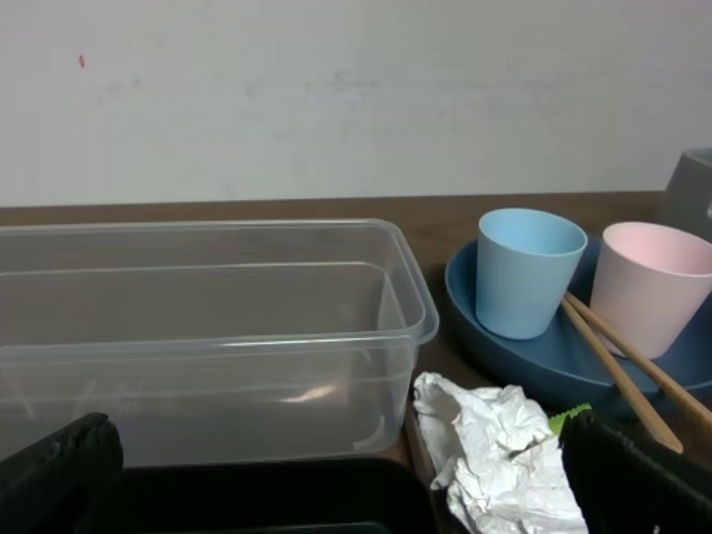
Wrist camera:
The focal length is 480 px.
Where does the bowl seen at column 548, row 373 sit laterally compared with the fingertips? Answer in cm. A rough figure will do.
right by 13
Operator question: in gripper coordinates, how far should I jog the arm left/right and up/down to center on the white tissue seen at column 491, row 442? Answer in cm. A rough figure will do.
right by 8 / down by 11
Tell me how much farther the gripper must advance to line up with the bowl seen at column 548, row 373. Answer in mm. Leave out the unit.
160
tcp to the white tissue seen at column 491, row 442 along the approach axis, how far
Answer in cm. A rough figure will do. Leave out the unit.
11
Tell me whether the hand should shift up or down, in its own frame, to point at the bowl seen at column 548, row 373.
down
